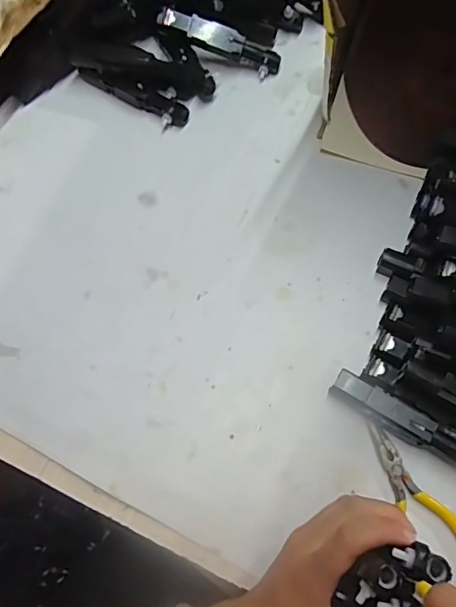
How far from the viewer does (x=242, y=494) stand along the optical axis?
35.6cm

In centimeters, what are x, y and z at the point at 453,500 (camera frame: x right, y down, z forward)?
(16.9, 14.8, 34.0)

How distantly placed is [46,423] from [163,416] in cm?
9.3

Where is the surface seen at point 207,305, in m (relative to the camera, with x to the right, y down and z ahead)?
(-0.018, 0.002, 0.412)

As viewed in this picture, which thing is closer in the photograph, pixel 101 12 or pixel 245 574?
pixel 245 574

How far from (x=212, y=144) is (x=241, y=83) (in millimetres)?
77

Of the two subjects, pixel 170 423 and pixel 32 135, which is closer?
pixel 170 423

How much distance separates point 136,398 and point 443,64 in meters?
0.410

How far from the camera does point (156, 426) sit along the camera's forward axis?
14.79 inches

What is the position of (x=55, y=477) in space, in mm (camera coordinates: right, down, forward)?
(-133, 135, 374)

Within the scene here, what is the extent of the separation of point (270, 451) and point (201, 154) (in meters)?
0.283

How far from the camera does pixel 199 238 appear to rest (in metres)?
0.432

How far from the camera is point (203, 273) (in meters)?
0.421

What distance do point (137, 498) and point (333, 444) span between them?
6.07 inches

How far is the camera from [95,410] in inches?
15.23

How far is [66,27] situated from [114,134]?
0.106m

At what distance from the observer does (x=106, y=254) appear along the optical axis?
437 millimetres

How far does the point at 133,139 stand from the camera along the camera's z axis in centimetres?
47.5

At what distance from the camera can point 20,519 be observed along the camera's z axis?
924mm

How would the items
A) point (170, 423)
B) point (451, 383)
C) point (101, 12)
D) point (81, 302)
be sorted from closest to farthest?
point (451, 383) < point (170, 423) < point (81, 302) < point (101, 12)

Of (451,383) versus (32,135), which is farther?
(32,135)

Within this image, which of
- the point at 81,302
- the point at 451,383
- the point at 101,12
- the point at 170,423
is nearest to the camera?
the point at 451,383

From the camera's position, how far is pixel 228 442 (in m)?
0.370
